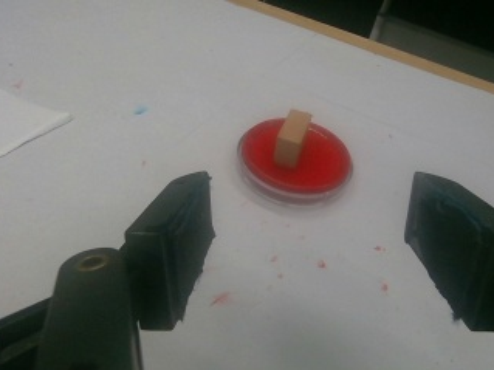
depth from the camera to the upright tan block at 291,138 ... 202 mm
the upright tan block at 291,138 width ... 16 mm
